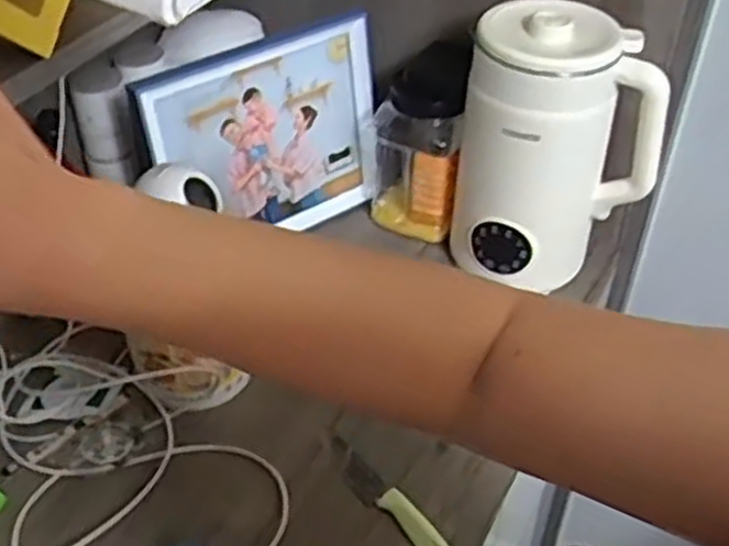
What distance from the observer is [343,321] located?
0.349 metres

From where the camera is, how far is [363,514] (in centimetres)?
73.8

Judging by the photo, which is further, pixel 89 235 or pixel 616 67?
pixel 616 67

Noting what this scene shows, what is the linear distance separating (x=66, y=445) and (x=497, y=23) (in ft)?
1.807

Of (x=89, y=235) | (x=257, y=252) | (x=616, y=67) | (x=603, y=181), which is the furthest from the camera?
(x=603, y=181)

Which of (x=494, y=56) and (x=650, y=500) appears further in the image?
(x=494, y=56)

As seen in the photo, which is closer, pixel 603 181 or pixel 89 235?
pixel 89 235

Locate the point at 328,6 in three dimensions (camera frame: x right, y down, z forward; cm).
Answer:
(-4.2, -31.2, 99.7)

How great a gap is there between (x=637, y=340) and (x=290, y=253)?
145 millimetres

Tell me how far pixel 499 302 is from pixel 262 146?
605 millimetres

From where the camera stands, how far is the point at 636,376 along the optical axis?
34.5cm

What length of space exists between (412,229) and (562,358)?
0.640 m

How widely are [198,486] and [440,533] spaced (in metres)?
0.210

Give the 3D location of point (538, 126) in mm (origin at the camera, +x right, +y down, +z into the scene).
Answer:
(158, -133, 785)

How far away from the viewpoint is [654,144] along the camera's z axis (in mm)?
804

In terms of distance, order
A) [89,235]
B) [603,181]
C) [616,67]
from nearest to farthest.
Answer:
1. [89,235]
2. [616,67]
3. [603,181]

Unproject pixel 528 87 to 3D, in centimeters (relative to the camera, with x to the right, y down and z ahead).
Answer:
(14.6, -16.5, 76.4)

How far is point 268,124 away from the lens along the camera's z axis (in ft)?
3.038

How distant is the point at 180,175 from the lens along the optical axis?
0.689 meters

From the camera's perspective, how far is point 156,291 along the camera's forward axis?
319 millimetres

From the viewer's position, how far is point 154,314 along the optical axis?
0.321 meters

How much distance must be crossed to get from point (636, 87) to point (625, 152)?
7.4cm

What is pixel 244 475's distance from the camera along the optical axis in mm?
748
